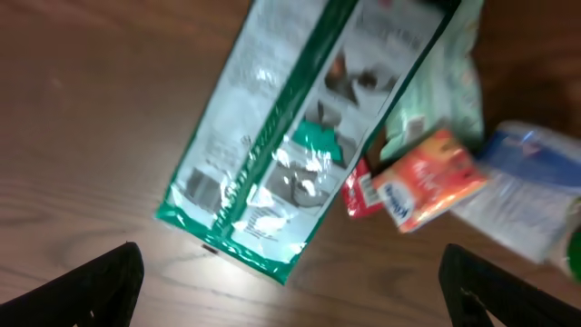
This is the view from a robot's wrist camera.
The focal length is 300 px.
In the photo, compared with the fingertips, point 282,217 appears higher.
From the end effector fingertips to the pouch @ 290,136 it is 15.4 cm.
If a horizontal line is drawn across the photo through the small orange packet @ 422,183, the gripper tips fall below it.
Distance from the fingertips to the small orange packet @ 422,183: 17.0 cm.
